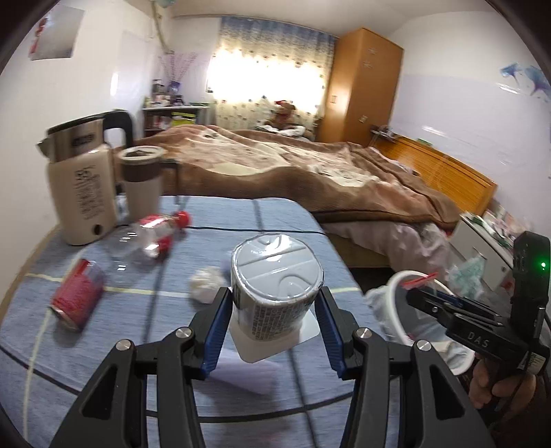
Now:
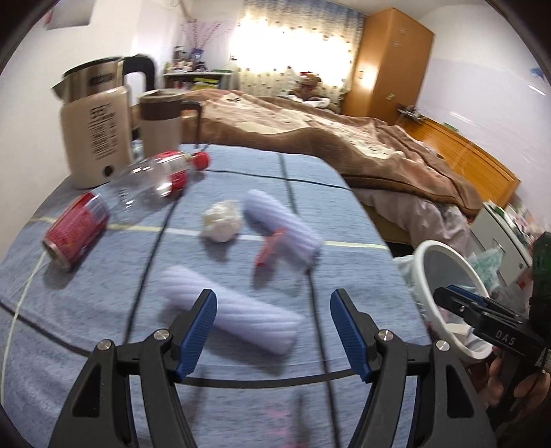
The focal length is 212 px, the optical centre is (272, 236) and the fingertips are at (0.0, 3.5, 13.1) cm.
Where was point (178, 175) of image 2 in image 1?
[164, 239]
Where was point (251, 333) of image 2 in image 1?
[239, 380]
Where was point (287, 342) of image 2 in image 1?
[269, 385]
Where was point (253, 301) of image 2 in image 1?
[238, 355]
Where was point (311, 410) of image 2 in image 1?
[294, 435]
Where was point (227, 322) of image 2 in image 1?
[218, 374]
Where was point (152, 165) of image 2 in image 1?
[138, 231]
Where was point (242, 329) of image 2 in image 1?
[231, 378]
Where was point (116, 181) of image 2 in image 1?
[107, 246]
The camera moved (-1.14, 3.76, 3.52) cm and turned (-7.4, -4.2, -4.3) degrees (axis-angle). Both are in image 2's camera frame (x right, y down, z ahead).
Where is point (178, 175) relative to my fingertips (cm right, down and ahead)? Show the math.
In image 1: (164, 239)
Lens distortion: too large to triangulate
Depth ≈ 25.3 cm
Right of the camera ≈ -12.4 cm
Down from the camera ≈ -8.1 cm
Offset = (right, down, depth) − fingertips = (-12.4, -8.1, 25.3) − (0.0, 3.5, 13.1) = (-12.4, -11.6, 12.2) cm
Is that point where the fingertips would close? no
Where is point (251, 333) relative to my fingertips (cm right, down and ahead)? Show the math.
In image 1: (239, 380)
Lens distortion: too large to triangulate
Depth ≈ 14.4 cm
Right of the camera ≈ -1.5 cm
Down from the camera ≈ 7.0 cm
Offset = (right, down, depth) − fingertips = (-1.5, 7.0, 14.4) − (0.0, 3.5, 13.1) = (-1.5, 3.5, 1.3) cm
Is that point where the fingertips would close? no
